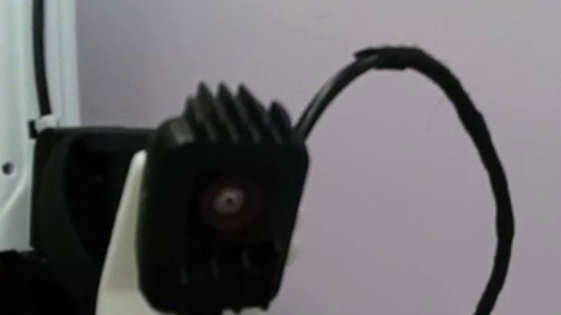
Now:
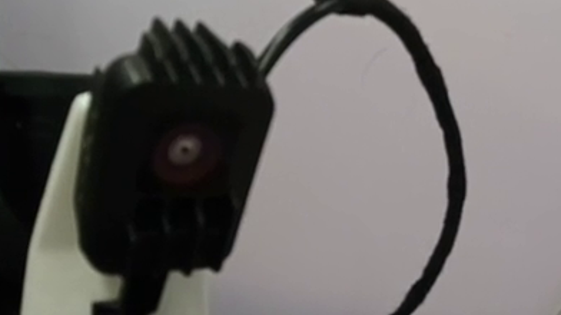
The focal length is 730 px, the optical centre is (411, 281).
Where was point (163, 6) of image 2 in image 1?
[234, 54]
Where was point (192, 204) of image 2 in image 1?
moved
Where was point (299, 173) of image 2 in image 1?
[366, 214]
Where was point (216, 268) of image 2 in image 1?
moved
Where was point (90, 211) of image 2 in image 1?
moved
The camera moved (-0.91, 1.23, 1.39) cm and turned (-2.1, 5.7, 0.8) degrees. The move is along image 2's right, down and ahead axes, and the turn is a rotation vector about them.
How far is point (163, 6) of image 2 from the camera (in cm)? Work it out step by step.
Match in image 1: (234, 54)
Lens distortion: too large to triangulate
Estimated depth: about 54.5 cm
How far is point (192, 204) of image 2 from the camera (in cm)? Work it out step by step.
Match in image 1: it moved, so can't triangulate
Estimated depth: about 14.9 cm
